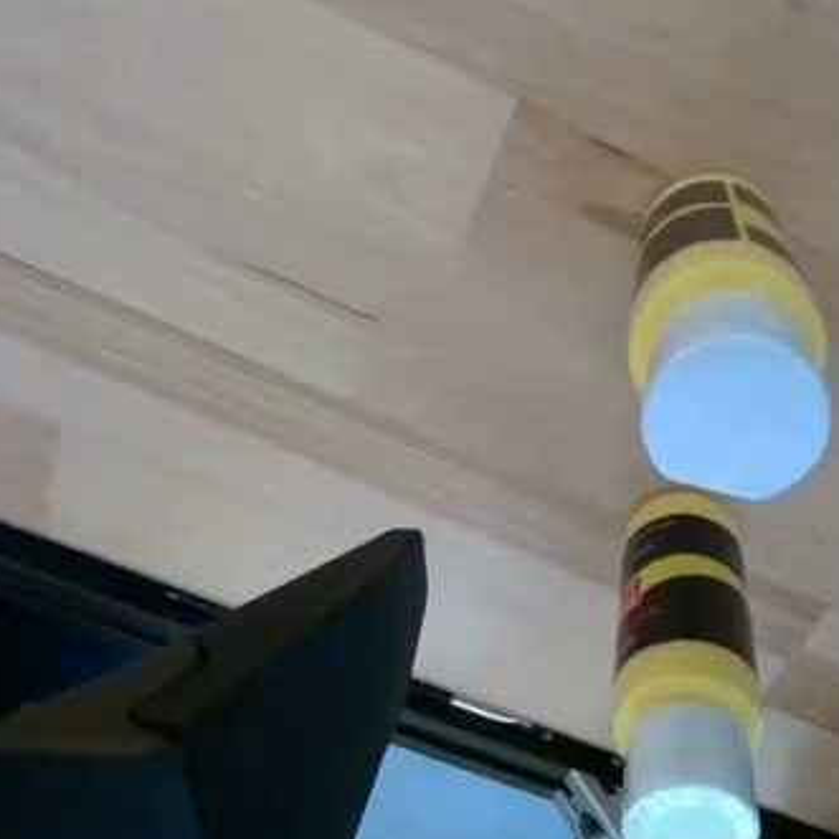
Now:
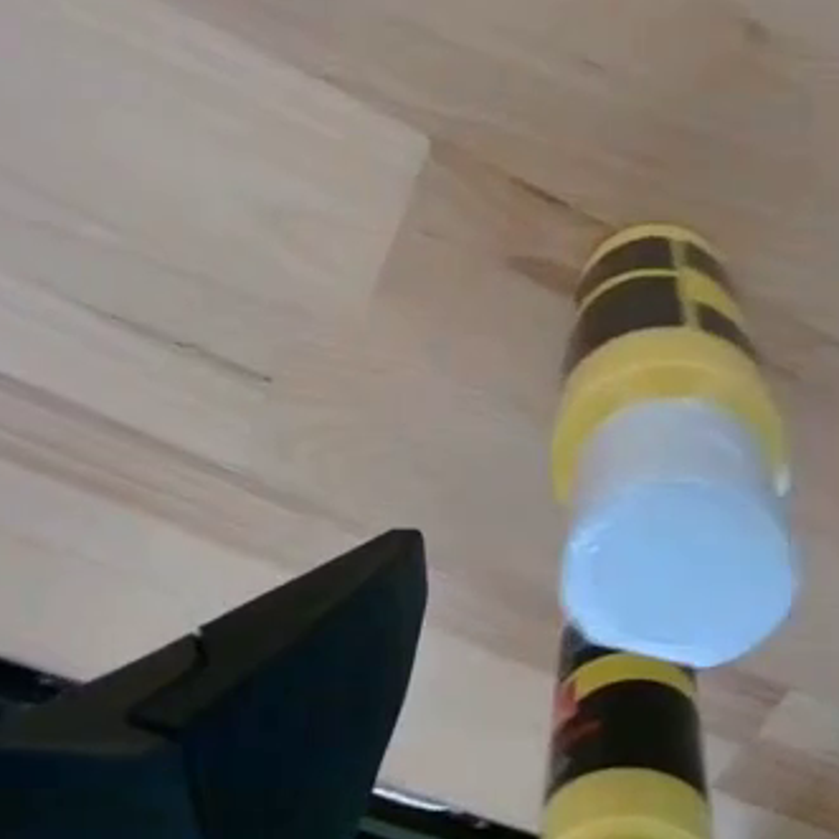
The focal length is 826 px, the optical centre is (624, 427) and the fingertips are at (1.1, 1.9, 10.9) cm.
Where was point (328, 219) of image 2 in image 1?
[427, 174]
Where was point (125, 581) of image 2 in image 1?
[251, 504]
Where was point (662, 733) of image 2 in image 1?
[716, 615]
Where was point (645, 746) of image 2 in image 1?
[701, 624]
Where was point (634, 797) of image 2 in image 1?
[693, 662]
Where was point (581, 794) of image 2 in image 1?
[645, 662]
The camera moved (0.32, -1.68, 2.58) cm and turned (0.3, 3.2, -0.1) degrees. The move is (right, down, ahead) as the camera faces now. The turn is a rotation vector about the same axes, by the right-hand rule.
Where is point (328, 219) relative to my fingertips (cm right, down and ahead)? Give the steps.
Same point in image 1: (427, 174)
Lens distortion: small
With the camera's turn undone = (427, 174) rotated by (-0.3, -3.2, 0.1) degrees = (378, 175)
Shift in x = 378 − 328 = 50 px
Pixels from centre = 378 − 624 = -246 px
Depth = (focal length × move right − pixels from centre × move ahead) ÷ shift = (826 × 0.32 − (-246) × 2.58) ÷ 50 = (264.32 − (-634.68)) ÷ 50 = 899 ÷ 50 = 18.0 cm
Right of the camera = (x − centre x) × depth ÷ focal length = (328 − 624) × 18.0 ÷ 826 = -6.5 cm
Down from the camera = (y − centre y) × depth ÷ focal length = (219 − 427) × 18.0 ÷ 826 = -4.5 cm
From the fingertips = (right, down, depth) − fingertips = (-6.5, -4.5, 18.0) − (1.1, 1.9, 10.9) = (-7.6, -6.4, 7.1) cm
Between the fingers? no
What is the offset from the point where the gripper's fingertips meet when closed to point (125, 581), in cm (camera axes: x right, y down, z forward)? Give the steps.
Same point in image 1: (251, 504)
Lens distortion: small
With the camera's turn undone = (251, 504) rotated by (-0.3, -3.2, 0.1) degrees = (194, 510)
Shift in y = 510 − 581 = -71 px
Pixels from centre = 510 − 427 = 83 px
Depth = (focal length × move down − pixels from centre × move ahead) ÷ shift = (826 × (-1.68) − 83 × 2.58) ÷ (-71) = (-1387.68 − 214.14) ÷ (-71) = -1601.82 ÷ (-71) = 22.6 cm
Right of the camera ≈ -13.8 cm
Down from the camera ≈ 4.3 cm
From the fingertips = (right, down, depth) − fingertips = (-13.8, 4.3, 22.6) − (1.1, 1.9, 10.9) = (-14.9, 2.4, 11.7) cm
Between the fingers? no
